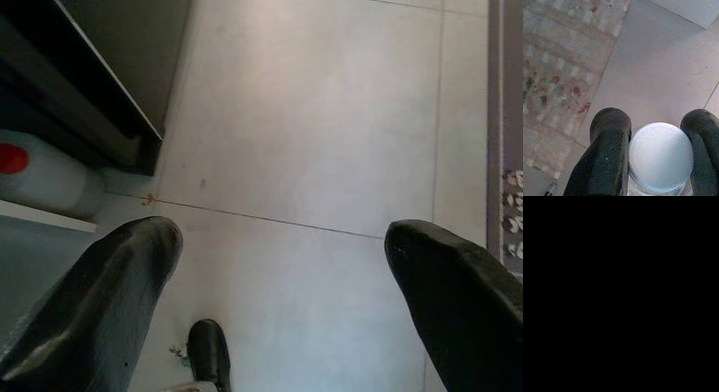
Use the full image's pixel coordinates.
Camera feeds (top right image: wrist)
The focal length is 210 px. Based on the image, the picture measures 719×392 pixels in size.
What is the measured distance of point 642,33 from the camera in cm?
63.0

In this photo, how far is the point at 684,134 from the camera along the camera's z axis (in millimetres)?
85

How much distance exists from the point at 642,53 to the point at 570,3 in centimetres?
26.1

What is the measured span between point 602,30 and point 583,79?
6.20 inches

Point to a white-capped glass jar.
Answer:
[661, 165]

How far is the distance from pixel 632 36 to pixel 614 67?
0.348ft

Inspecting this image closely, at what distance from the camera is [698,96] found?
0.61m

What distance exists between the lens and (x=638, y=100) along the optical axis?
648mm

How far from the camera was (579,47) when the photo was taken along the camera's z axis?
668 millimetres

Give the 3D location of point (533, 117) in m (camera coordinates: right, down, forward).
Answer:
(-0.282, 0.064, 0.716)

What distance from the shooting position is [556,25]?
0.68 m

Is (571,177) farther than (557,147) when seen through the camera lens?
No

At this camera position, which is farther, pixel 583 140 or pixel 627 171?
pixel 583 140

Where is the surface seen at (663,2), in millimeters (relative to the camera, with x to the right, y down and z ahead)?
(114, -258, 577)

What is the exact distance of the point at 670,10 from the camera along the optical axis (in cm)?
59.8

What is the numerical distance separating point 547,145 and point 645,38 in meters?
0.46

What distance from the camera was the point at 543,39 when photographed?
689mm
